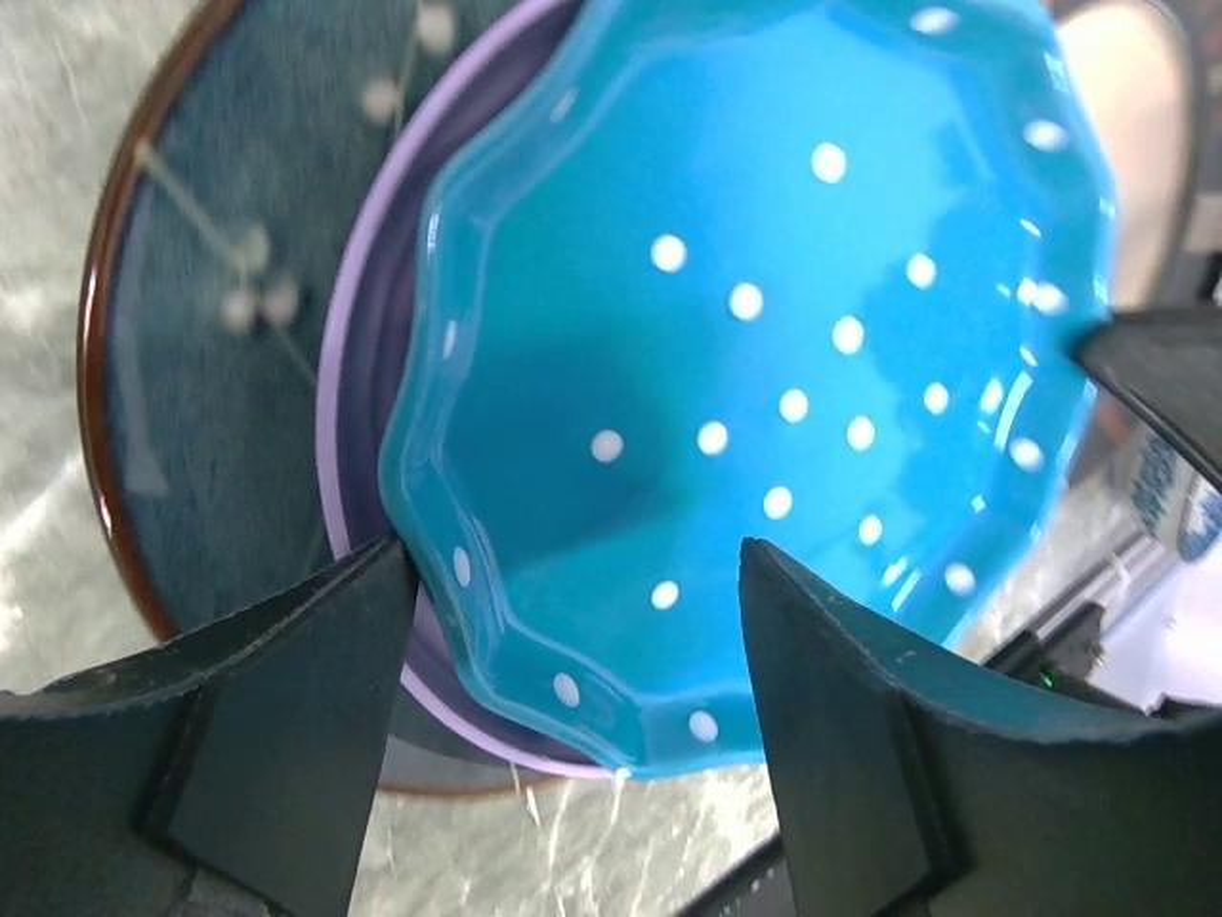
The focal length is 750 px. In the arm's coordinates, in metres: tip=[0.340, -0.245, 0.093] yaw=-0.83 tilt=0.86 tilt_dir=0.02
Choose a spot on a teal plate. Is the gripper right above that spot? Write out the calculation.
Teal plate: at (766, 272)
Spot straight below the gripper: (515, 516)
Error right in the image: about 0.064 m
Error up in the image: about 0.052 m
Image right, in the arm's axes = (cos(yaw), sin(yaw)) = (cos(-0.83), sin(-0.83)) = (0.675, -0.738)
Image up, in the arm's axes = (-sin(yaw), cos(yaw)) = (0.738, 0.675)
Move = error right * image right + error up * image up = 0.064 * (0.675, -0.738) + 0.052 * (0.738, 0.675) = (0.082, -0.012) m
New position = tip + move = (0.340, -0.245) + (0.082, -0.012) = (0.422, -0.257) m
Length of the move = sqrt(0.082^2 + (-0.012)^2) = 0.083 m
Lined up (within 0.02 m)? 0.083 >= 0.02, so no
